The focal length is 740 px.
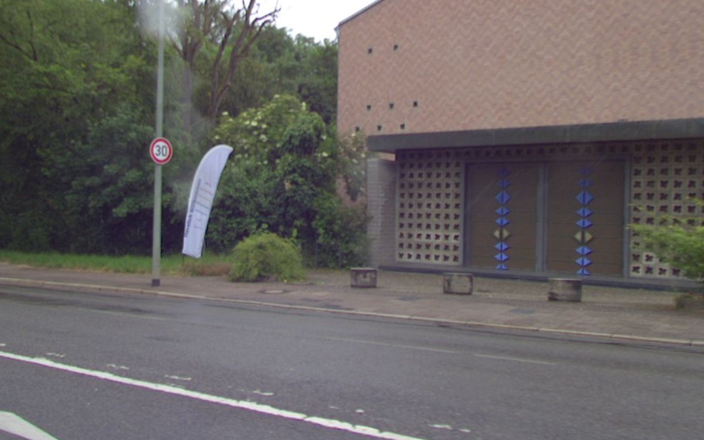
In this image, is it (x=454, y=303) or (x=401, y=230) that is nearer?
(x=454, y=303)

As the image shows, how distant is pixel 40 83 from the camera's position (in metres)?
24.4

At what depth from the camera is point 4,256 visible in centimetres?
2680

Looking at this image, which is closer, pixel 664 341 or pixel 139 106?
pixel 664 341

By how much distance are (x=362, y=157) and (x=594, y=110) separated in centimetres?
733

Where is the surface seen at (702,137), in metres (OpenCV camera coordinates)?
(8.33, -1.94, 19.06)

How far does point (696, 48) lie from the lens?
2254 cm

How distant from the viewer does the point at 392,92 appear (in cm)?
2763

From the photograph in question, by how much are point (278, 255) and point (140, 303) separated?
4.94 meters

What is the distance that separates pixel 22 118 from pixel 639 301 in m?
21.2

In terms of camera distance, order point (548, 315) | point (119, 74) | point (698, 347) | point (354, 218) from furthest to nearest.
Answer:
point (119, 74)
point (354, 218)
point (548, 315)
point (698, 347)

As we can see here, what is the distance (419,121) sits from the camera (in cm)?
2702

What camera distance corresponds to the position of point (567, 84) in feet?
80.0

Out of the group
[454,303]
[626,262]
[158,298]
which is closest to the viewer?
[454,303]

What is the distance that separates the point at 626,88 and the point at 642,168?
4649mm

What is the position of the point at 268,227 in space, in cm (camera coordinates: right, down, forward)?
(-259, 24, 2282)

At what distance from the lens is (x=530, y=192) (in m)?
21.4

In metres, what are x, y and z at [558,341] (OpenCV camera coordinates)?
(2.73, 1.58, 10.44)

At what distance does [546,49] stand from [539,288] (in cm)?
942

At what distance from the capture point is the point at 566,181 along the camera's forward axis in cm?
2089

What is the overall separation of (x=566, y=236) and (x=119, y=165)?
1428cm

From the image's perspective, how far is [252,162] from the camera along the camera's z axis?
23.9 m

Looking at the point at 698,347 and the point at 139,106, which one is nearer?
the point at 698,347
